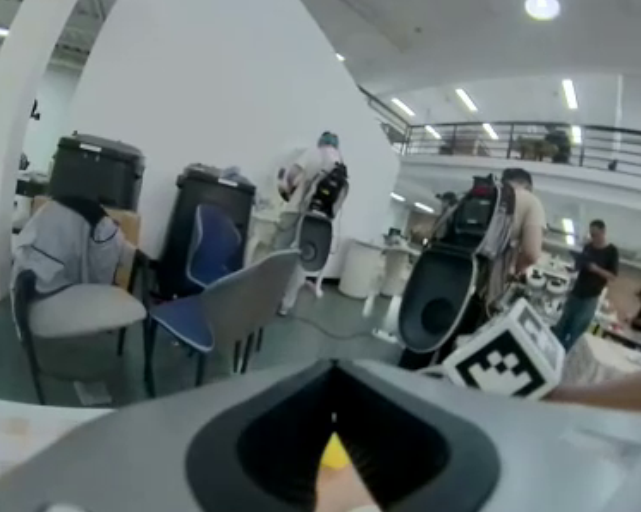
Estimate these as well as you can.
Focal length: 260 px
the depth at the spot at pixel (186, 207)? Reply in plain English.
Relative to the camera, the spot at pixel (186, 207) sits at a depth of 5.2 feet.
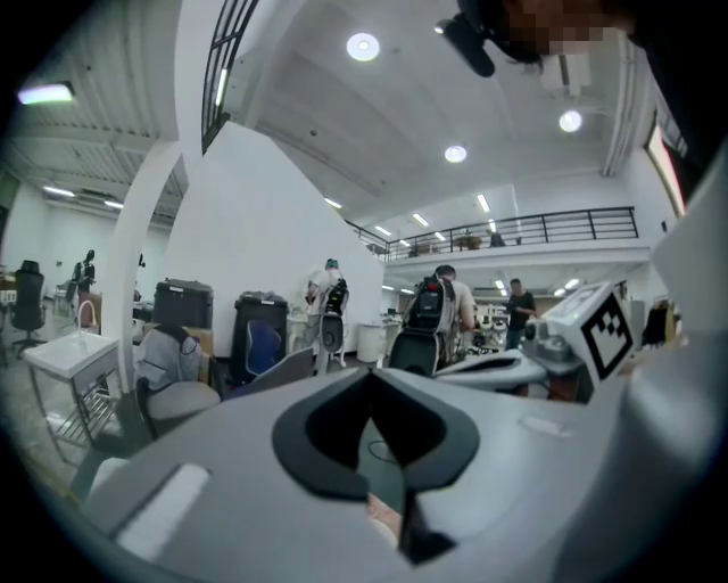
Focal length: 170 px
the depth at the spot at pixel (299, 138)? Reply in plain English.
Relative to the camera, the spot at pixel (299, 138) sits at a depth of 13.9 feet.
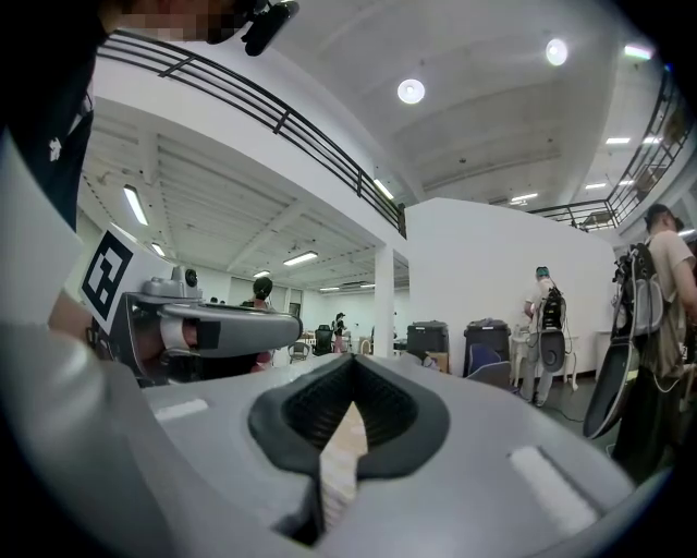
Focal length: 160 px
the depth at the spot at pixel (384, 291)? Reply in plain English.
Relative to the camera, the spot at pixel (384, 291) sits at a depth of 8.0 feet.
